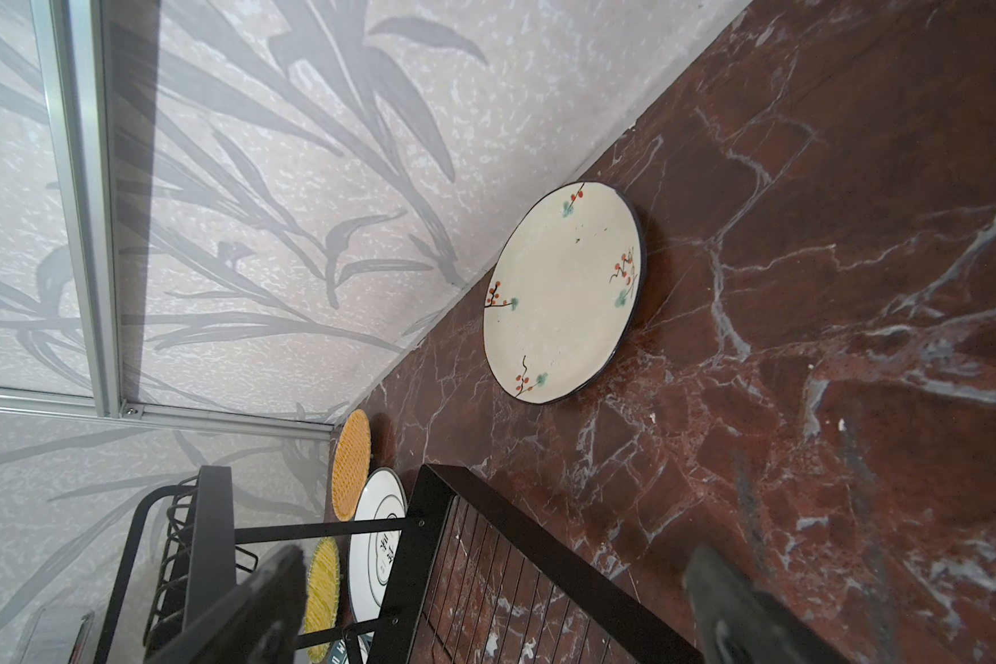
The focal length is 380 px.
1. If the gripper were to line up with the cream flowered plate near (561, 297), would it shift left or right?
Right.
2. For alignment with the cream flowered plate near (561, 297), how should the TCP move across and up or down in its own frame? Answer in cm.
Right 6.2 centimetres, down 3.9 centimetres.
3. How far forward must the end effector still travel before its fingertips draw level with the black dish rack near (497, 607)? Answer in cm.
15.6 centimetres.
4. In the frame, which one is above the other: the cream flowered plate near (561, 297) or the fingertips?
The cream flowered plate near (561, 297).
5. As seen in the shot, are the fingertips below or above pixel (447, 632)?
Above.
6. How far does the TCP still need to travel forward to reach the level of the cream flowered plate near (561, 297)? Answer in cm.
28.5 centimetres.
